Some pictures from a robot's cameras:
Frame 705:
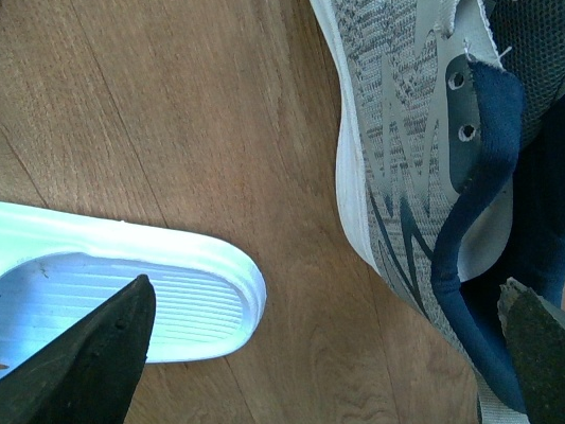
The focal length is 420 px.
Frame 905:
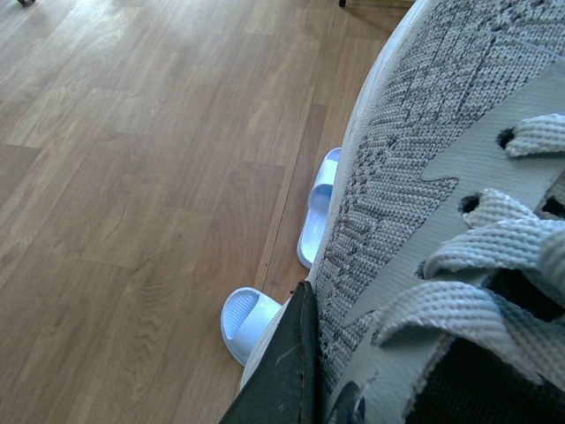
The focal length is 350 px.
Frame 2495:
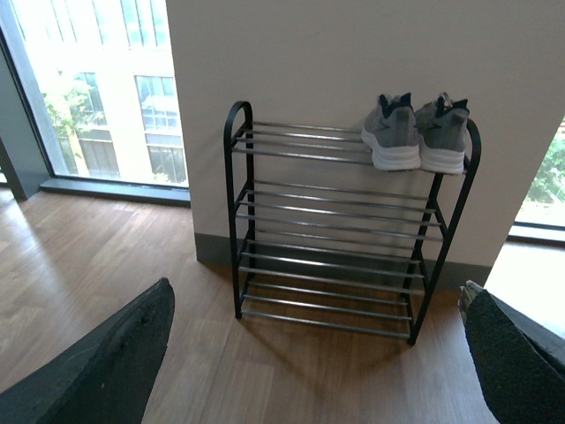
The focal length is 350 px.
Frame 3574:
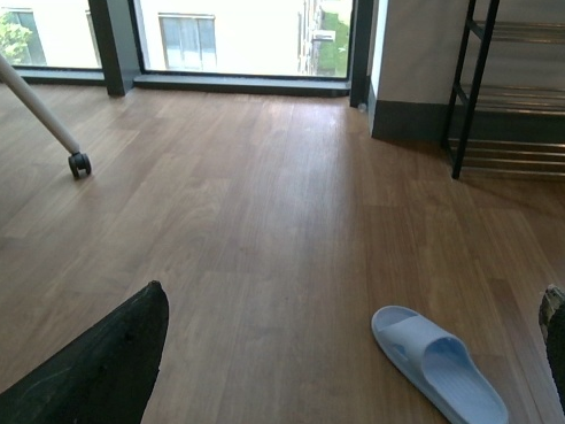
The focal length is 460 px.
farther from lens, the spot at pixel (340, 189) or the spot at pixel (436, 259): The spot at pixel (340, 189).
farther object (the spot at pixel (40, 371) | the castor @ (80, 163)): The castor @ (80, 163).
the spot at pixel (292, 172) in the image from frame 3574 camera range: 1177 millimeters.
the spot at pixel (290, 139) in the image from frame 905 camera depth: 704 millimeters.
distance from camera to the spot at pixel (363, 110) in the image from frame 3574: 1534 millimeters.
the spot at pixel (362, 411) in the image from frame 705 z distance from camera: 326 millimeters.
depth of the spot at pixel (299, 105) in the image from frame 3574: 1588 millimeters.
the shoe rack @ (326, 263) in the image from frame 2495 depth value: 975 millimeters.
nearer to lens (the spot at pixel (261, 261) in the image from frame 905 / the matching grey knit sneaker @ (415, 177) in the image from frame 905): The matching grey knit sneaker @ (415, 177) in the image from frame 905.
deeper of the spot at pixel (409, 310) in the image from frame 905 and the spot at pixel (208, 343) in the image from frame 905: The spot at pixel (208, 343) in the image from frame 905.
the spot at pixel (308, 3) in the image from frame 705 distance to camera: 193 millimeters.
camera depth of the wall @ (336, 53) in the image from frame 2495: 725 millimeters.
